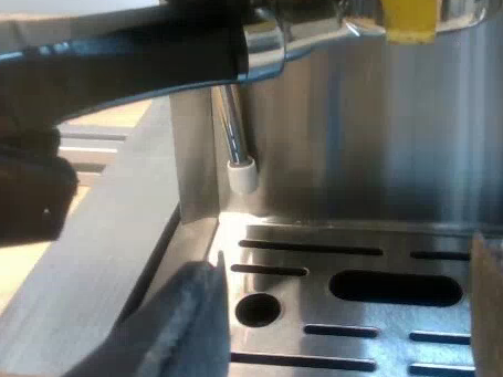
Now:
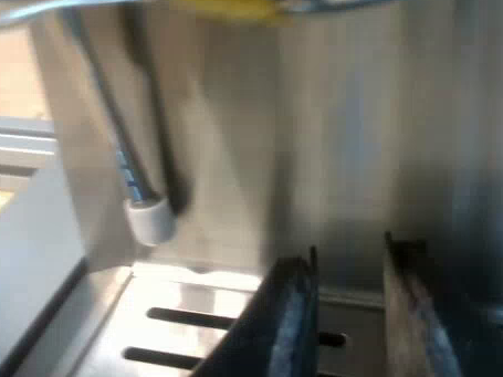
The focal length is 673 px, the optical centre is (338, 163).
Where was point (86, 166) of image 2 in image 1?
[189, 142]
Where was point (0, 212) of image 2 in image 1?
[94, 186]
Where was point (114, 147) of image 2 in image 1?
[218, 126]
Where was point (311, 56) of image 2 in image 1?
[367, 60]
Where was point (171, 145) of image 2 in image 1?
[260, 123]
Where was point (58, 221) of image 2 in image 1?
[143, 191]
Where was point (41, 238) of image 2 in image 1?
[134, 202]
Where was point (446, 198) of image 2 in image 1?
[448, 153]
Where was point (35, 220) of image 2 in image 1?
[125, 191]
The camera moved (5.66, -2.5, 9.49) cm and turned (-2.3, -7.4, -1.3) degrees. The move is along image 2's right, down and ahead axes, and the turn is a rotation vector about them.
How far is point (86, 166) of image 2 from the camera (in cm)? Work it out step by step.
Match in image 1: (189, 142)
Lens distortion: small
Corrected for the turn = (189, 142) rotated by (2.3, 7.4, 1.3) degrees = (279, 113)
Parallax in x = 279 - 86 = 193 px
Pixels from centre = 279 - 338 = -59 px
Depth = (focal length * move right - pixels from centre * move ahead) / parallax = (673 * 5.66 - (-59) * 9.49) / 193 = (3809.18 - (-559.91)) / 193 = 4369.09 / 193 = 22.6 cm
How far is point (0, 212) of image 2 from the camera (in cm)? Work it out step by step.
Match in image 1: (94, 186)
Lens distortion: small
Corrected for the turn = (94, 186) rotated by (2.3, 7.4, 1.3) degrees = (188, 154)
Parallax in x = 188 - 0 = 188 px
Pixels from centre = 188 - 338 = -150 px
Depth = (focal length * move right - pixels from centre * move ahead) / parallax = (673 * 5.66 - (-150) * 9.49) / 188 = (3809.18 - (-1423.5)) / 188 = 5232.68 / 188 = 27.8 cm
